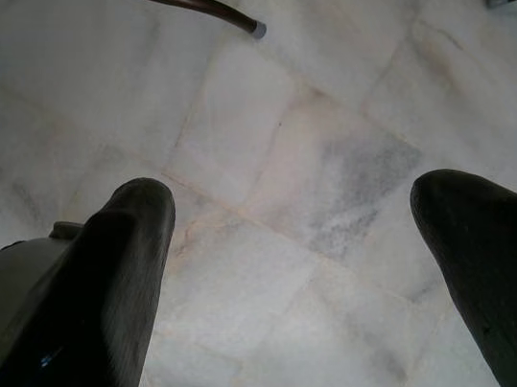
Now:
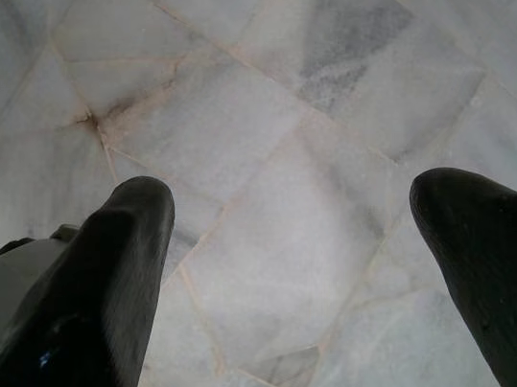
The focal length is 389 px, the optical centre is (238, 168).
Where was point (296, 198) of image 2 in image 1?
[314, 349]
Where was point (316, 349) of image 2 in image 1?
out of view
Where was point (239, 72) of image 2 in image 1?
[249, 231]
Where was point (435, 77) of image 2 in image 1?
hidden
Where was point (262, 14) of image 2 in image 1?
[269, 171]
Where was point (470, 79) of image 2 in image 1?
hidden
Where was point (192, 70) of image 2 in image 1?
[202, 234]
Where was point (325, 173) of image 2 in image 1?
[342, 322]
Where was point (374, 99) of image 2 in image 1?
[387, 241]
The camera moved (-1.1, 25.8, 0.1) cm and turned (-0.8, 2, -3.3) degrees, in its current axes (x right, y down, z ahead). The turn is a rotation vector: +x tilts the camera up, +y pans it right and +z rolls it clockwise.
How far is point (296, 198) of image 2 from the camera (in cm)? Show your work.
Same point in image 1: (314, 349)
Lens distortion: small
Corrected for the turn = (314, 349) rotated by (0.8, -2, 3.3) degrees = (289, 345)
Disparity in y = 345 − 198 = 147 px
Pixels from centre = 345 − 168 = 177 px
Depth = (focal length × move down − pixels from centre × move ahead) / disparity = (389 × 25.8 − 177 × 0.1) / 147 = (10036.2 − 17.7) / 147 = 10018.5 / 147 = 68.2 cm
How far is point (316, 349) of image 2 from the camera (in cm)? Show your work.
Same point in image 1: out of view, so can't triangulate
Estimated depth ≈ 68.8 cm
